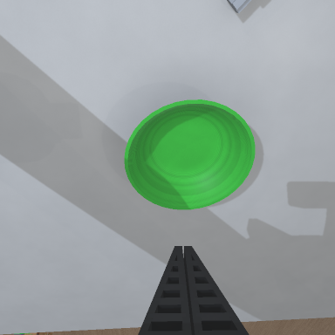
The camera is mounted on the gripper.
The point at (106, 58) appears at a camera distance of 0.192 meters.
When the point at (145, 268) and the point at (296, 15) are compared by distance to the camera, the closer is the point at (296, 15).
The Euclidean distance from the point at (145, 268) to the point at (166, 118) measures 0.229 meters.
